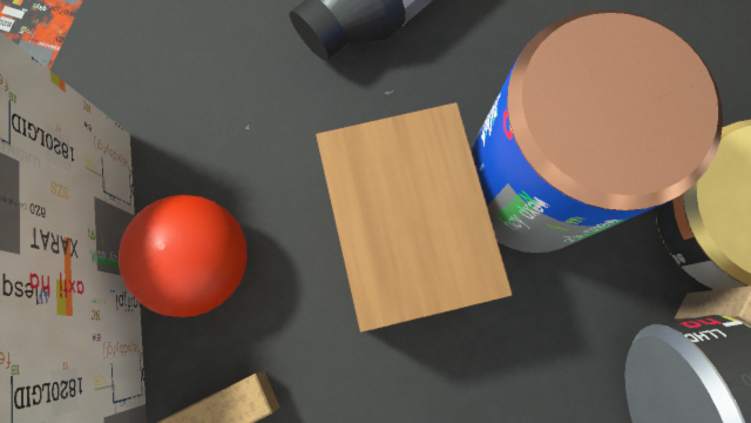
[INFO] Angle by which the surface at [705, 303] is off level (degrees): 90 deg
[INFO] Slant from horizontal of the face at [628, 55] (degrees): 0 deg
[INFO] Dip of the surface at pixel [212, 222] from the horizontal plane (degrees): 51 deg
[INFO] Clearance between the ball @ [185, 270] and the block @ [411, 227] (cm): 4.5 cm
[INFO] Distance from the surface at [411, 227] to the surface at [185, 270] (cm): 9.6 cm
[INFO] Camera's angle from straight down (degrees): 12 deg
